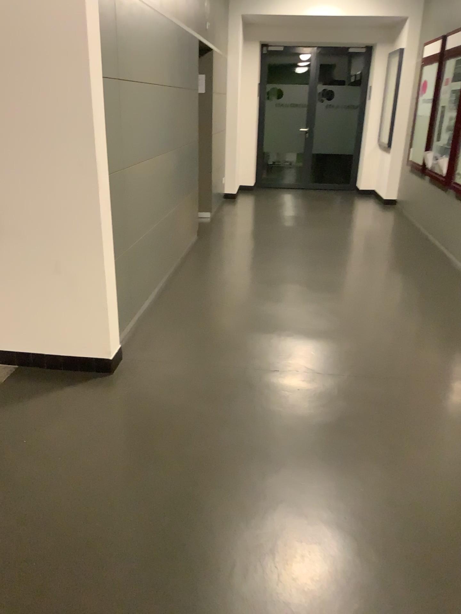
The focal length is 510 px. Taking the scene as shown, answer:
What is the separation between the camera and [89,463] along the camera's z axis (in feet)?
7.35

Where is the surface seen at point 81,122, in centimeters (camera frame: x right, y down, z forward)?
(-72, -87, 250)

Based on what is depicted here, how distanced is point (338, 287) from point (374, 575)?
2.93 metres

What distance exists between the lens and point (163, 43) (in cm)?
402

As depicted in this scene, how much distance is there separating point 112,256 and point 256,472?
1.53m

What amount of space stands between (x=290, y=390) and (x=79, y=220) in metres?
1.47

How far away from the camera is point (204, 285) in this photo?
4.46 m

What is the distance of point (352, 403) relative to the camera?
274cm

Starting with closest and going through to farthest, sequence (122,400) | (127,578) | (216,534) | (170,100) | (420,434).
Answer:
(127,578) < (216,534) < (420,434) < (122,400) < (170,100)

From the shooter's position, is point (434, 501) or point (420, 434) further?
point (420, 434)

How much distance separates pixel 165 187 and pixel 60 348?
5.95 feet

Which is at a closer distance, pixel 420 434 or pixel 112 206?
pixel 420 434

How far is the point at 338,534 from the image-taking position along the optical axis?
1.90m

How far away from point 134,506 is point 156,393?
84 centimetres

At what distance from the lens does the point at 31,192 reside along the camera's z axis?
266cm

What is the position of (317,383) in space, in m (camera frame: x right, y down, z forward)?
(0.50, 0.48, 2.92)

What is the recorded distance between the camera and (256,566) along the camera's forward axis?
5.77ft

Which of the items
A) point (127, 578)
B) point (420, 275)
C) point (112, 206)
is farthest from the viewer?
point (420, 275)

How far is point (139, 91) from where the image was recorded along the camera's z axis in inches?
132

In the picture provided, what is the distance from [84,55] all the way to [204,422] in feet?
6.07

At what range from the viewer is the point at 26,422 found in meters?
2.51

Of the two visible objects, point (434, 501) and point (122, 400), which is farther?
point (122, 400)

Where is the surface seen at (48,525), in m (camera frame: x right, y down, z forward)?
(-0.68, 0.84, 1.91)
